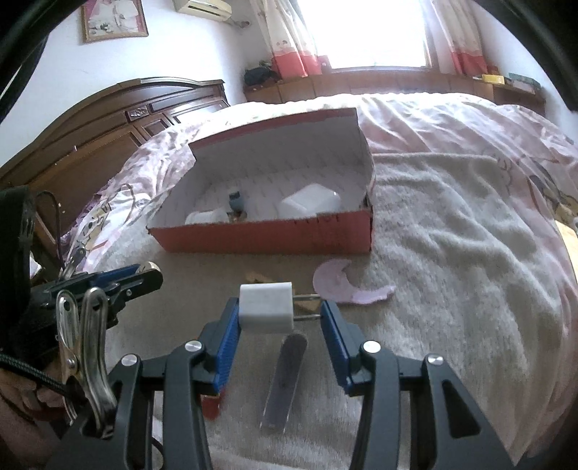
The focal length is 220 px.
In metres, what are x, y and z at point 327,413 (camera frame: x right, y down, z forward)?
(0.033, 0.114, 0.118)

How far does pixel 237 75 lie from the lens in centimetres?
189.0

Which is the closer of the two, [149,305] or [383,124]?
[149,305]

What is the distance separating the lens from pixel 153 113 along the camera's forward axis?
1.053 metres

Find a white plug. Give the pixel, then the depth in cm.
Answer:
[266, 307], 10.6 cm

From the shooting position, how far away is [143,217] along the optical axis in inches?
15.42

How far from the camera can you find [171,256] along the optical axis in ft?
0.927

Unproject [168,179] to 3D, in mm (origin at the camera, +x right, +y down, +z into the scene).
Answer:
(-341, -207, 595)

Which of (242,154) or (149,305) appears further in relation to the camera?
(242,154)

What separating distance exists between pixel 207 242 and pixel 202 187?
173 millimetres

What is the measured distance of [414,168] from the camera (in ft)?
0.833

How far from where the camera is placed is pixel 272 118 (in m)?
0.267

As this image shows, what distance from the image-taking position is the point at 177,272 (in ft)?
0.843

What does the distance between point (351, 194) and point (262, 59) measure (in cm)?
286.0

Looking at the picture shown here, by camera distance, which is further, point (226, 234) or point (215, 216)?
point (215, 216)

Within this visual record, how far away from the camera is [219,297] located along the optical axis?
21.3 centimetres

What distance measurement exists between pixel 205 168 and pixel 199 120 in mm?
690

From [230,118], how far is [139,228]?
0.797 meters
